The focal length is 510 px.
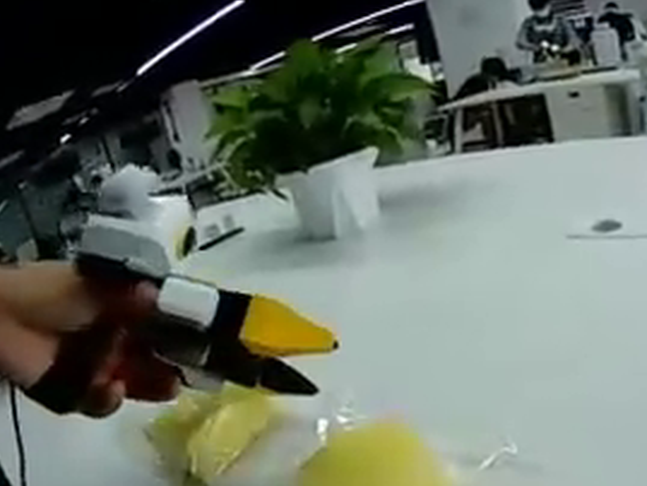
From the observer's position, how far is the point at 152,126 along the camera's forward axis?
6.684 m

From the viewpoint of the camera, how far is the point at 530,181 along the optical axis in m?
0.815

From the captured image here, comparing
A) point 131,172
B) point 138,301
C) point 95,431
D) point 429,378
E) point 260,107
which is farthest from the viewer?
point 260,107

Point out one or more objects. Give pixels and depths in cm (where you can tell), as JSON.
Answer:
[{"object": "clear bag", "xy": [212, 434]}, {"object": "white pot", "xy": [335, 200], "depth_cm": 82.6}]

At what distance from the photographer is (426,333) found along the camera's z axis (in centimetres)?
44.5

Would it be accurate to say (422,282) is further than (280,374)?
Yes

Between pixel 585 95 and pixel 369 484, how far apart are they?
3.128 metres

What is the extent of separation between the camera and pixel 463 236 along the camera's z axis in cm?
65.2

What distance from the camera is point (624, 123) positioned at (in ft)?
9.130

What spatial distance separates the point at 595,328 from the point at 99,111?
7073mm

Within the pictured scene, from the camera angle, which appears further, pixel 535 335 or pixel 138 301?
pixel 535 335

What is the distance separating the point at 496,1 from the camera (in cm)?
515.7

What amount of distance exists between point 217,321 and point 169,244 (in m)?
0.079

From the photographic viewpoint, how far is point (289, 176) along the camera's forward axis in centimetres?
82.7

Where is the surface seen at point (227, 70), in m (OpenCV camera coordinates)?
(-1.399, -2.349, 6.628)

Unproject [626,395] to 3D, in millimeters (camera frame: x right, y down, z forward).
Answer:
(190, 95, 269)

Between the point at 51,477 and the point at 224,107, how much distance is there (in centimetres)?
60.8

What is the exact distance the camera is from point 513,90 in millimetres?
3295
